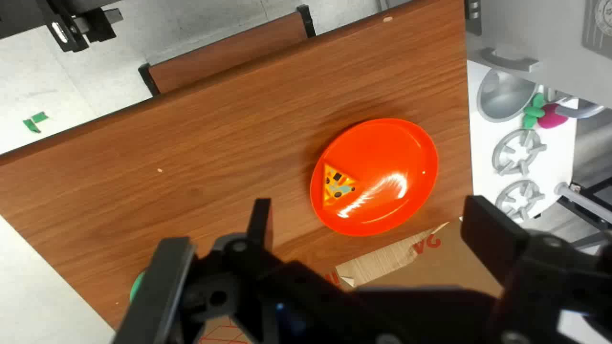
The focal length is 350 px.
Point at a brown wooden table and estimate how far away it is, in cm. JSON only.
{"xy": [215, 143], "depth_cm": 42.9}
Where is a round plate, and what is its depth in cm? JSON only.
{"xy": [382, 147], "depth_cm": 48.6}
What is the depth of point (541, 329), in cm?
7.1
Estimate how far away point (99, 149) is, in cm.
39.5
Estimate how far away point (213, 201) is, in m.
0.467
